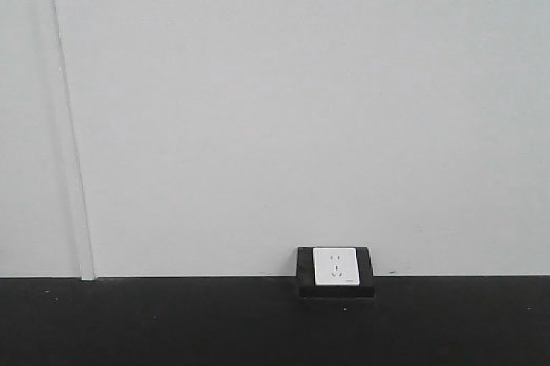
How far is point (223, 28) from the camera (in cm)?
90.4
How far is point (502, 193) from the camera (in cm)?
104.3
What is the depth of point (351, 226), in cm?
105.9
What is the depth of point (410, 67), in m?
0.939
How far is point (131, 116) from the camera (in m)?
0.964
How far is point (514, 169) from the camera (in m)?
1.022
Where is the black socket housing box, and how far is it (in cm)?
(322, 272), 102.7 cm
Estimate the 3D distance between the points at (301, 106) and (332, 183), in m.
0.158
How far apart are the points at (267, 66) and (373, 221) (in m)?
0.363
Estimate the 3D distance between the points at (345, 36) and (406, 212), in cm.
35.5
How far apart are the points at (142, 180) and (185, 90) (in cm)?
19.1
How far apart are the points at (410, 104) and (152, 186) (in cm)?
50.9
